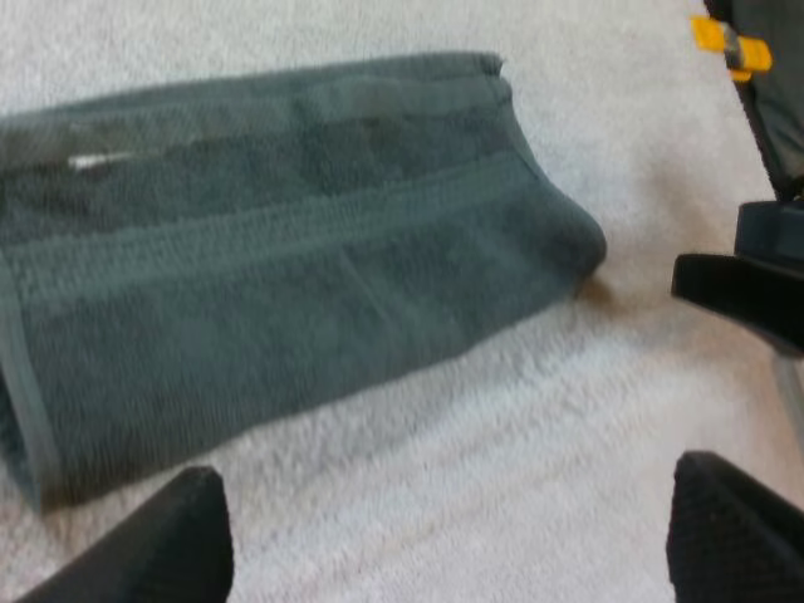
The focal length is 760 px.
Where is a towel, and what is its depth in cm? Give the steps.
Location: (235, 254)
Edges: (201, 83), (326, 401)
Apparent size = sqrt((326 - 201)**2 + (401 - 83)**2) = 342 px
True size ~ 14.2 cm
Distance from the camera = focal length * true size / apparent size = 760 * 14.2 / 342 = 31.6 cm
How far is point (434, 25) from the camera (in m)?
0.416
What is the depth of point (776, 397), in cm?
54.4
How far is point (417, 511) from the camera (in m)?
0.335
